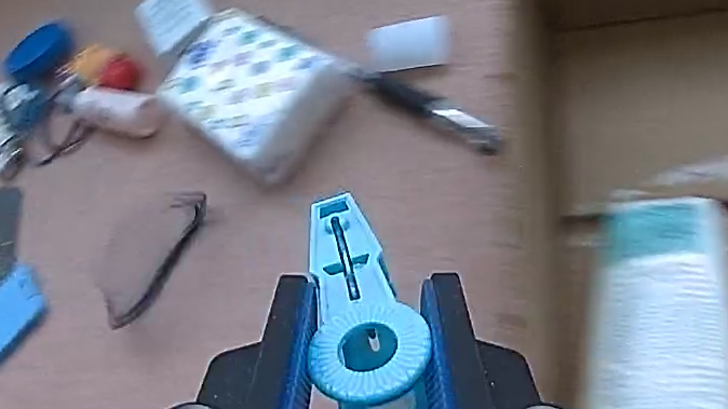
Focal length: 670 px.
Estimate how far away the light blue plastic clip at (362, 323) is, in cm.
10.5
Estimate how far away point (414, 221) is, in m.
0.244
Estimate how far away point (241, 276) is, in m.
0.262
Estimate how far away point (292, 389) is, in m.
0.085
